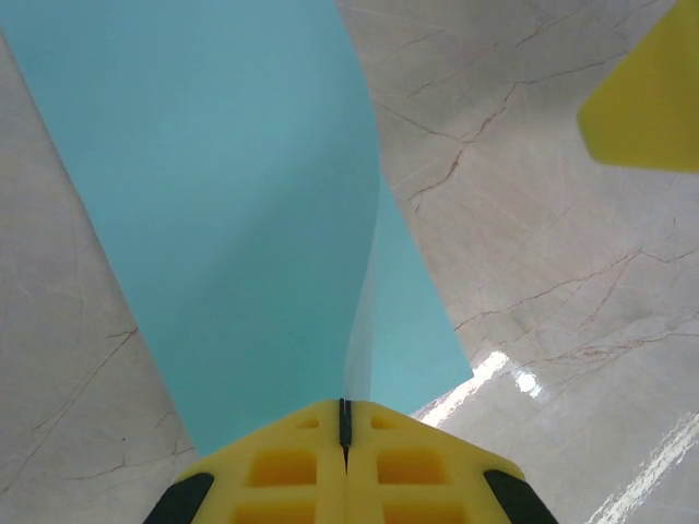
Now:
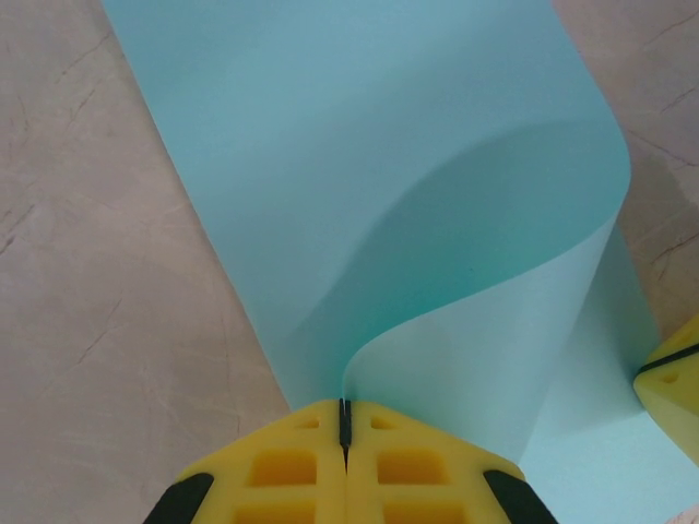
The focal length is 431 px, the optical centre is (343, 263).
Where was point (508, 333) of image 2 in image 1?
[297, 245]
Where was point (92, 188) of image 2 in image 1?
out of view
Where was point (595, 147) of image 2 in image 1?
[360, 118]
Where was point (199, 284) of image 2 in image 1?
[56, 200]
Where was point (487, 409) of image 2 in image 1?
[282, 303]
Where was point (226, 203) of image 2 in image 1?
[80, 144]
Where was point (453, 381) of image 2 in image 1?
[254, 279]
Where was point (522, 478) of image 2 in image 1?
on the gripper
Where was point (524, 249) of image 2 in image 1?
[308, 185]
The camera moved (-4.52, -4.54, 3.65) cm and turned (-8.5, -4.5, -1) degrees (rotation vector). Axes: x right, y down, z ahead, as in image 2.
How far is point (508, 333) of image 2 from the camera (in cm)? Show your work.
Same point in image 1: (297, 245)
Lens distortion: small
With the camera's turn undone = (297, 245) rotated by (8.5, 4.5, 1) degrees = (331, 180)
Disparity in x = 331 − 508 = -177 px
Pixels from centre = 331 − 343 = -12 px
Depth = (focal length × move right − pixels from centre × move ahead) / disparity = (431 × (-4.52) − (-12) × 3.65) / (-177) = (-1948.12 − (-43.8)) / (-177) = -1904.32 / (-177) = 10.8 cm
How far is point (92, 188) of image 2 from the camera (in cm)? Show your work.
Same point in image 1: out of view, so can't triangulate
Depth ≈ 9.2 cm
